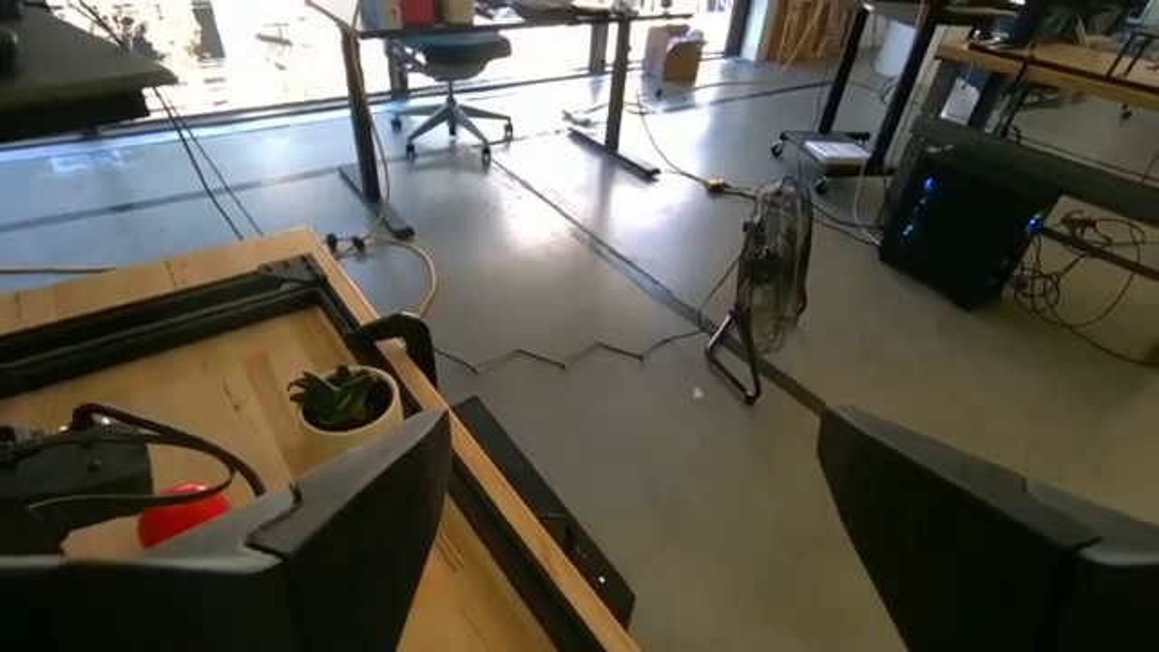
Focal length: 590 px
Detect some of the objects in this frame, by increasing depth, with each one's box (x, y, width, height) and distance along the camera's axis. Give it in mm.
- potted succulent plant: [288, 366, 116, 96]; 440 mm
- black standing desk: [0, 5, 177, 138]; 743 mm
- black floor fan: [704, 177, 109, 229]; 1857 mm
- black computer tower: [878, 149, 180, 161]; 2379 mm
- office chair: [389, 33, 123, 130]; 2858 mm
- cardboard box: [643, 25, 61, 57]; 4592 mm

